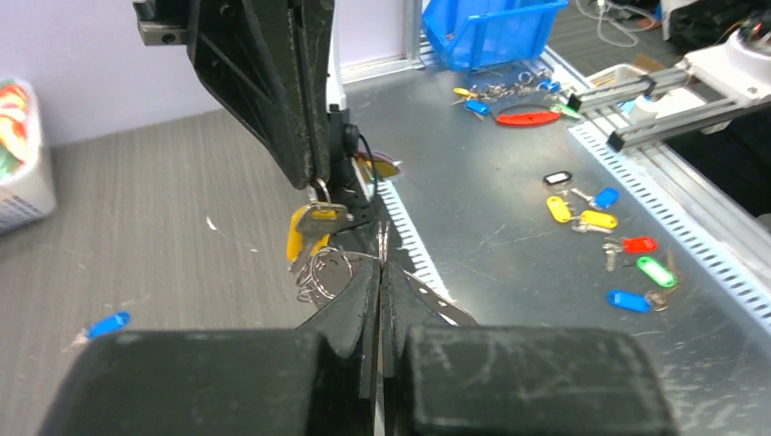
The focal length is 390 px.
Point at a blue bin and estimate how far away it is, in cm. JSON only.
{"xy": [483, 32], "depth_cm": 74.3}
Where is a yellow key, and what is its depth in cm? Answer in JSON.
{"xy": [555, 203], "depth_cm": 58.5}
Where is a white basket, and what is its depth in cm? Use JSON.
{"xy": [27, 194], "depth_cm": 55.0}
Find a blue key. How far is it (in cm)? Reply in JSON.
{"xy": [625, 300], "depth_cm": 48.7}
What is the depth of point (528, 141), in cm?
67.7
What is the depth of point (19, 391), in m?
0.444
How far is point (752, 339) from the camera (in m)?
0.459
